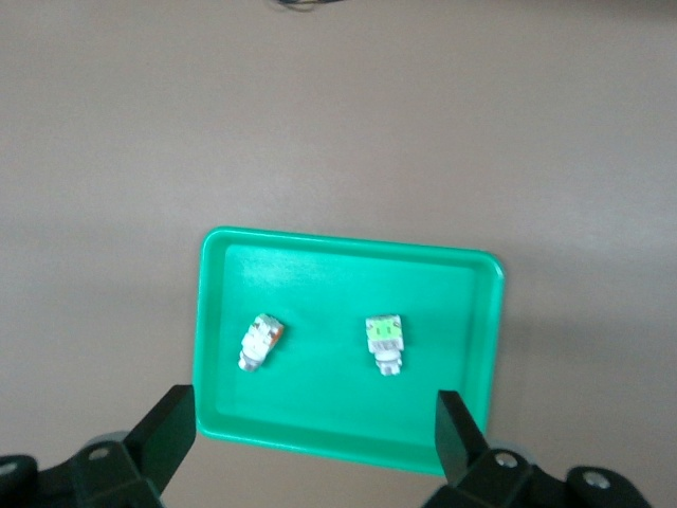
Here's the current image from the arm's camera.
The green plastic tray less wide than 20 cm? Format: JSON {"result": false}
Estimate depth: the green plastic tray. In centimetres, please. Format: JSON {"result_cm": 48.8}
